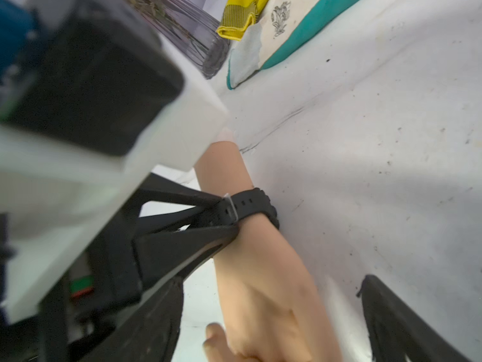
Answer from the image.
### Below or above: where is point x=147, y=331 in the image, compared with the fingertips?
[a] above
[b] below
[b] below

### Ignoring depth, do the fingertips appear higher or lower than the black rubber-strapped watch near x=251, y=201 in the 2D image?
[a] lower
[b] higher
[a] lower

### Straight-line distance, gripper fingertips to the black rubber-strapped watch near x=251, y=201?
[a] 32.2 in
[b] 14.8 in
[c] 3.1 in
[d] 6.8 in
[c] 3.1 in

